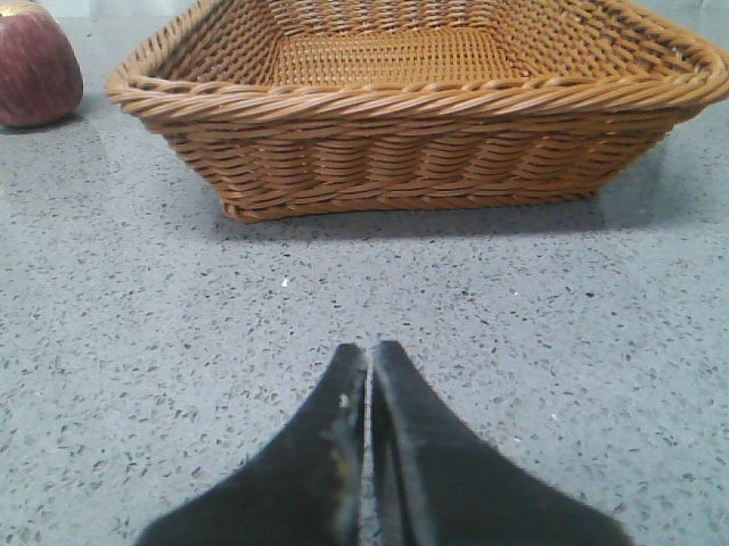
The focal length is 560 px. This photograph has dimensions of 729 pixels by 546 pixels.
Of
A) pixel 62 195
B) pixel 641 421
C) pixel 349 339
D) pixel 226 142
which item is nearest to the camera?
pixel 641 421

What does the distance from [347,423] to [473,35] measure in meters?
0.428

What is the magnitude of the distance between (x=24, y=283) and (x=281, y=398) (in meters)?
0.124

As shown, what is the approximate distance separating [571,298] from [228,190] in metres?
0.146

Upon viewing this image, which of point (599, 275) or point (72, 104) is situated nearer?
point (599, 275)

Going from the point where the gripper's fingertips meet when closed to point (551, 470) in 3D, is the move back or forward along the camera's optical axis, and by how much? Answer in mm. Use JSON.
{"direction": "forward", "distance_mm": 33}

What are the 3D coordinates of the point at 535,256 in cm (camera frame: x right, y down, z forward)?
(6.9, 0.3, 22.8)

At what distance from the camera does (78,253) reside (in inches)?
9.36

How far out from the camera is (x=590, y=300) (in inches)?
8.03

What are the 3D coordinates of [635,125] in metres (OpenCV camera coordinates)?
(0.099, -0.046, 0.208)

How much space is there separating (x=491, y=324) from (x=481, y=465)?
0.132 m

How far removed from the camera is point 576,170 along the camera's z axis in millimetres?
236

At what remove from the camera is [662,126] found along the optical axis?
21.4cm

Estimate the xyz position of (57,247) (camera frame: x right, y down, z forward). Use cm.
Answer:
(-13.2, -0.1, 24.2)

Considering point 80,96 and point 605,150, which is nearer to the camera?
point 605,150

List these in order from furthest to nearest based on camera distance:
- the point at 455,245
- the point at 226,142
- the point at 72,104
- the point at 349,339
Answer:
the point at 72,104 → the point at 455,245 → the point at 226,142 → the point at 349,339

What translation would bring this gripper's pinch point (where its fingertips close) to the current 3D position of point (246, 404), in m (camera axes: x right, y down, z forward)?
(-0.035, 0.013, 0.053)

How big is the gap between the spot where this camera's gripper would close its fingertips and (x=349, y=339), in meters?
0.075

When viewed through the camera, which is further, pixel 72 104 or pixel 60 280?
pixel 72 104

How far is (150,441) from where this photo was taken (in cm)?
16.0

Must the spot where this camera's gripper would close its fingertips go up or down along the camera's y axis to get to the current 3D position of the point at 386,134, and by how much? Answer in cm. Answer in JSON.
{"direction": "up", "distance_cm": 7.6}

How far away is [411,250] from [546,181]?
0.066 metres

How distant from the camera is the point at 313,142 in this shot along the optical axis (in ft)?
0.700

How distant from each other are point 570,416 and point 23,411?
6.37 inches

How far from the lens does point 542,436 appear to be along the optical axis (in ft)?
0.518

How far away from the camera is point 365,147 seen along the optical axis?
218 millimetres

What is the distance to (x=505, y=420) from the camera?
16.3 centimetres
